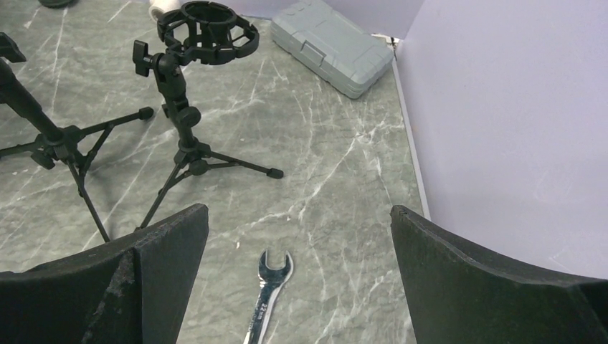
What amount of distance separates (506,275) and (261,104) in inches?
18.08

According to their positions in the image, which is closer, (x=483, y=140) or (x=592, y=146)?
(x=592, y=146)

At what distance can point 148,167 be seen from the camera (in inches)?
16.00

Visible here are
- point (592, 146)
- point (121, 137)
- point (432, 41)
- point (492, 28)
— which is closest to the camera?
point (592, 146)

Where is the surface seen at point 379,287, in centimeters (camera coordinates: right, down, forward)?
(8.8, 14.8, 39.2)

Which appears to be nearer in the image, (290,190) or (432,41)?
(290,190)

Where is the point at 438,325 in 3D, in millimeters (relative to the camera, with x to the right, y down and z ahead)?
(38, 46, 92)

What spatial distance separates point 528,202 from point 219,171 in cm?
37.0

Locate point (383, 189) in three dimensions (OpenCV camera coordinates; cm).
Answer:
(11.0, 2.8, 46.0)

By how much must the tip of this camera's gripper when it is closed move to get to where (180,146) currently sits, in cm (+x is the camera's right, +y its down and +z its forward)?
(-14.0, -4.6, 20.1)

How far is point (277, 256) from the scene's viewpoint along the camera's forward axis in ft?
1.26

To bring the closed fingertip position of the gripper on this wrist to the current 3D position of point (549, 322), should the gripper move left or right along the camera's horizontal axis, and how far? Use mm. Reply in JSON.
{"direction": "right", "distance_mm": 47}

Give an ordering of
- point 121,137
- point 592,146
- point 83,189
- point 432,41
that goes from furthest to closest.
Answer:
point 432,41, point 121,137, point 83,189, point 592,146

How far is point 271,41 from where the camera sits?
0.56m

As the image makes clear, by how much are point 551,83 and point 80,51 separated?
2.044 feet

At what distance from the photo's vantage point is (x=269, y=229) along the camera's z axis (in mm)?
399

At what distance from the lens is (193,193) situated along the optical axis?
402 millimetres

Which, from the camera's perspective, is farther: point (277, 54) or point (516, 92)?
point (277, 54)

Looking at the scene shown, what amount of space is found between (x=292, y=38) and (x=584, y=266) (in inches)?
18.73

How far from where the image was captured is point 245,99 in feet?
1.60

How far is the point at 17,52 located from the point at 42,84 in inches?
9.49

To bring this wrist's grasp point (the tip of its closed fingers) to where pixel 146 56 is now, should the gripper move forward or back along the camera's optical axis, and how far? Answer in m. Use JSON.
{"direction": "forward", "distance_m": 0.098}

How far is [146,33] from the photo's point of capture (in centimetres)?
51.3

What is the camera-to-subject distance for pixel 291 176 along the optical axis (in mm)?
441

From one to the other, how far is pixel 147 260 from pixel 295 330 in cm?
30.2

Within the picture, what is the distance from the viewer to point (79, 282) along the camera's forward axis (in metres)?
0.07

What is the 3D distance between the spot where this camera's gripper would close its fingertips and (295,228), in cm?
26.4
